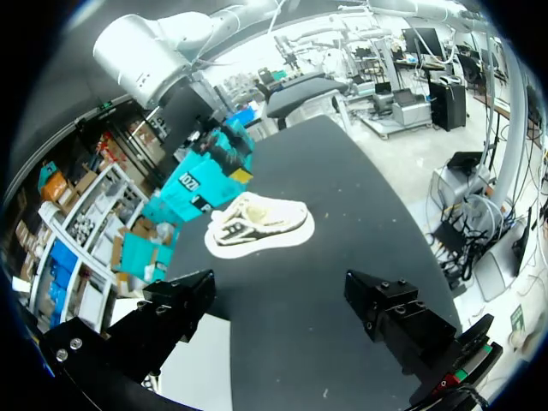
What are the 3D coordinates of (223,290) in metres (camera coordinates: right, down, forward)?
(-0.120, 0.171, 0.348)

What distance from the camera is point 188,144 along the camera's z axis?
240 millimetres

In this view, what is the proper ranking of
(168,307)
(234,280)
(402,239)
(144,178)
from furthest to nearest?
(144,178) > (234,280) > (402,239) > (168,307)

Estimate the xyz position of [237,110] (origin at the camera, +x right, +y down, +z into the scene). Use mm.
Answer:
(-504, -1219, 1913)

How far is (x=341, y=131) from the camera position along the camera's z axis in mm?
570

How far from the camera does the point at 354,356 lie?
0.169 metres

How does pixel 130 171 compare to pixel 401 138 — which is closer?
pixel 401 138

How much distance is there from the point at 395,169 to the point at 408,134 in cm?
67.5

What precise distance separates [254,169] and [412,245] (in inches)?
21.73

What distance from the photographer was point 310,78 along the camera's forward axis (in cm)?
211.5

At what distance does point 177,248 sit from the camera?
546 millimetres

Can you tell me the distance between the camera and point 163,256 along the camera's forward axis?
117.4cm

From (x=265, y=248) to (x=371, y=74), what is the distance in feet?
12.915

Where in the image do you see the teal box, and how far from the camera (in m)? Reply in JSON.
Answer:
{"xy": [202, 184], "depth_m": 0.525}

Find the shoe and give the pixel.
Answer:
(256, 224)

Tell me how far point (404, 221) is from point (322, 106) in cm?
298.9

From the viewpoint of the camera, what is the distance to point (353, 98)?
94.63 inches

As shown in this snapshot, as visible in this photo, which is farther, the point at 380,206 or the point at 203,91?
the point at 380,206

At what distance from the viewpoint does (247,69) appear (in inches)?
150.65
